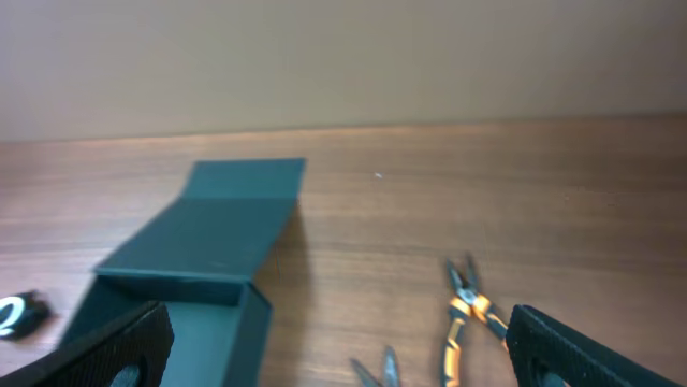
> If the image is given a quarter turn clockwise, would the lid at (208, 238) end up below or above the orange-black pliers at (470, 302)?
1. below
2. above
2
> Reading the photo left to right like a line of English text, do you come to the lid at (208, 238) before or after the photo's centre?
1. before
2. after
1
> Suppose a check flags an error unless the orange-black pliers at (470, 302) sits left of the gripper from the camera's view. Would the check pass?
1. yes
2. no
2
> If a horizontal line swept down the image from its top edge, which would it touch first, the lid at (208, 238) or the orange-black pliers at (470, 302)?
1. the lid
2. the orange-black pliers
1
